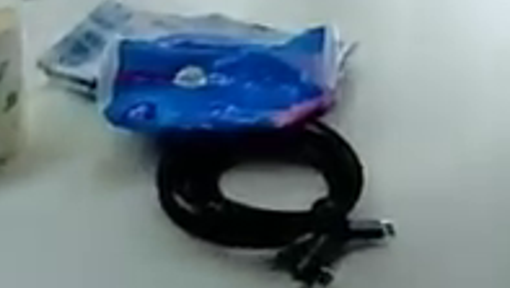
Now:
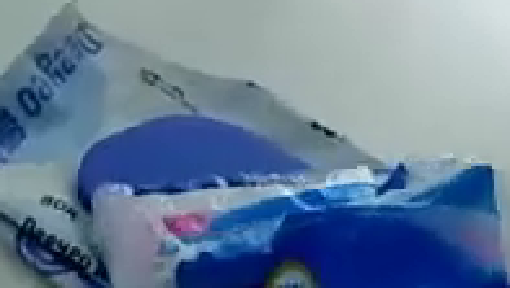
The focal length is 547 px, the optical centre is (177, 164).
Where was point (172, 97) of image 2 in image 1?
[170, 28]
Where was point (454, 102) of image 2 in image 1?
[376, 11]
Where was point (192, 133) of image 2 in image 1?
[181, 40]
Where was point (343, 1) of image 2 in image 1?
out of view
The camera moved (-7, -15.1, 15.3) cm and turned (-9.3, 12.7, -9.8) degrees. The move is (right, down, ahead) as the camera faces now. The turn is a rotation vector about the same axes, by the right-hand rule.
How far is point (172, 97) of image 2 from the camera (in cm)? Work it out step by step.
Same point in image 1: (170, 28)
Lens distortion: small
With the camera's turn undone = (170, 28) rotated by (9.3, -12.7, 9.8) degrees = (76, -86)
Disparity in y = -86 - 97 = -183 px
Pixels from centre = -86 - 164 = -250 px
Depth = (focal length * move down - pixels from centre * move ahead) / disparity = (547 * (-15.1) - (-250) * 15.3) / (-183) = (-8259.7 - (-3825)) / (-183) = -4434.7 / (-183) = 24.2 cm
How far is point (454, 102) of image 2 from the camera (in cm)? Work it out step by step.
Same point in image 1: (376, 11)
Lens distortion: too large to triangulate
Depth ≈ 31.4 cm
